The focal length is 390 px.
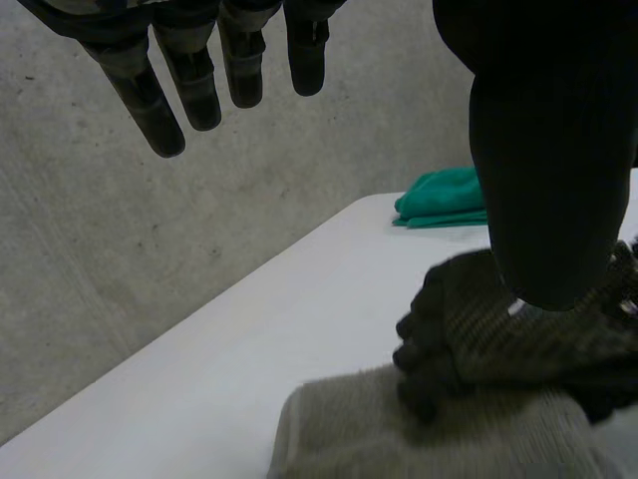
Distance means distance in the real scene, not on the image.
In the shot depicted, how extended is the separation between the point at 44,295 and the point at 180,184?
0.269 m

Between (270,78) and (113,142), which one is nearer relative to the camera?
(113,142)

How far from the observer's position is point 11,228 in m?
0.524

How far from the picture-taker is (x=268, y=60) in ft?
2.659

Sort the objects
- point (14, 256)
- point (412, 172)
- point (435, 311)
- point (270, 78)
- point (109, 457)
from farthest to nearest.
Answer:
point (412, 172), point (270, 78), point (14, 256), point (109, 457), point (435, 311)

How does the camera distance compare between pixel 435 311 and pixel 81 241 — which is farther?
pixel 81 241

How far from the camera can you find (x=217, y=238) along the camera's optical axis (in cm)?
73.9

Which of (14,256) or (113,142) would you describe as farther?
(113,142)

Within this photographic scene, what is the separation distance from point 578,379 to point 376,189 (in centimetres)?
89.5

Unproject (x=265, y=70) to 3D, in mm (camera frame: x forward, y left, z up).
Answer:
(804, 112, 356)

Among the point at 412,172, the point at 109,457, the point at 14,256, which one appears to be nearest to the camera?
the point at 109,457

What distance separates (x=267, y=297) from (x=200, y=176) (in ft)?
0.845

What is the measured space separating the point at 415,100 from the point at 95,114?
90.0cm

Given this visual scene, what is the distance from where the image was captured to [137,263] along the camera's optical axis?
638 millimetres

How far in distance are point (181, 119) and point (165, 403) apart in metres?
0.465

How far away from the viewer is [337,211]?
96.3 cm

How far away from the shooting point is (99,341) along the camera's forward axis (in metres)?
0.601

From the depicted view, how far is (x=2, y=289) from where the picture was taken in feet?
1.702

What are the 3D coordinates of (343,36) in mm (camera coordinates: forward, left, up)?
(964, -58, 511)

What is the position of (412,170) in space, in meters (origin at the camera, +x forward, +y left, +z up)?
(1.185, -0.279, 0.220)

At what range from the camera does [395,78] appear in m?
1.115

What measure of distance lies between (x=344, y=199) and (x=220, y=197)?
0.345m

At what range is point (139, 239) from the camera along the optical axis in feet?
2.100
